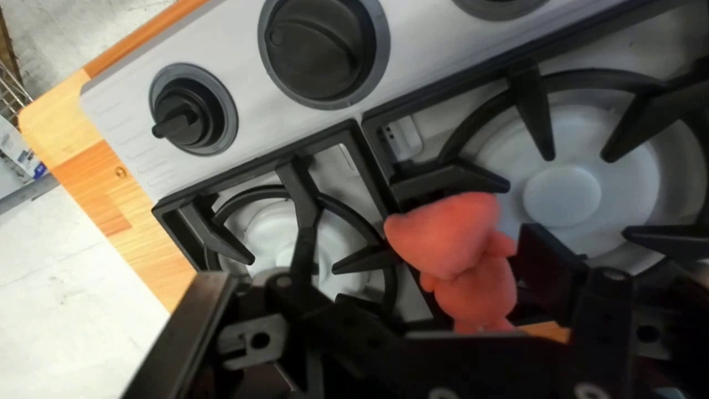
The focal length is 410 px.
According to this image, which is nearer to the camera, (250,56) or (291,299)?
(291,299)

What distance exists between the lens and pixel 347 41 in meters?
0.165

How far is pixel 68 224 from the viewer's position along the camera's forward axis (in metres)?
1.099

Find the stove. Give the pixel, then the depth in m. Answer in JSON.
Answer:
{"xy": [243, 165], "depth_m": 0.217}

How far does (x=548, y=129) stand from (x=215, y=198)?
0.175 m

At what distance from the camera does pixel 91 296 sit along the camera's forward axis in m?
1.218

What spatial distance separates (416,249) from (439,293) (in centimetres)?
2.6

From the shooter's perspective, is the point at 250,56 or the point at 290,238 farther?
the point at 290,238

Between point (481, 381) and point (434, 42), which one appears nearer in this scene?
point (481, 381)

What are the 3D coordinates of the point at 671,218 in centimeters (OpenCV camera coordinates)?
(14.0, 0.8, 17.9)

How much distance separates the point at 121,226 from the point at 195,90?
15.5cm

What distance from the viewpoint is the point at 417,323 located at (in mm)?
244

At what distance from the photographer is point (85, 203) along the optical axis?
0.296 m

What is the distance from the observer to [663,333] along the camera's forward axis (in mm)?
99

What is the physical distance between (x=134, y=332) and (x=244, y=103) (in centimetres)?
130.5

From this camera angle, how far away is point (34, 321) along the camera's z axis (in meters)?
1.346

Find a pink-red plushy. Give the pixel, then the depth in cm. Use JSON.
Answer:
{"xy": [470, 261], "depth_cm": 17.5}

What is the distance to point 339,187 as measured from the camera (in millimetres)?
208

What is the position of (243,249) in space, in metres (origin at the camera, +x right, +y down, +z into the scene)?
(-0.063, 0.028, 0.232)
